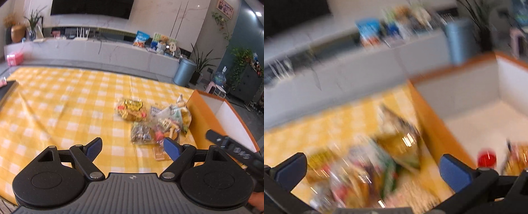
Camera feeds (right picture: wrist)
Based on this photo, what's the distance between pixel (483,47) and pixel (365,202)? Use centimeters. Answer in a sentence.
Measured in 3D, the distance from pixel (483,47) to pixel (365,202) is 187.0 centimeters.
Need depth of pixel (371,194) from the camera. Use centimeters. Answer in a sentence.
Pixel (371,194) lies at roughly 28.3 centimeters from the camera.
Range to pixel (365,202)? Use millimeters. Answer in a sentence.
From the lens, pixel (365,202) is about 280 millimeters away.
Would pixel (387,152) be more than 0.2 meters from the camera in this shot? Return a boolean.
True
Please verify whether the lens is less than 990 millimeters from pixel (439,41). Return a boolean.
False
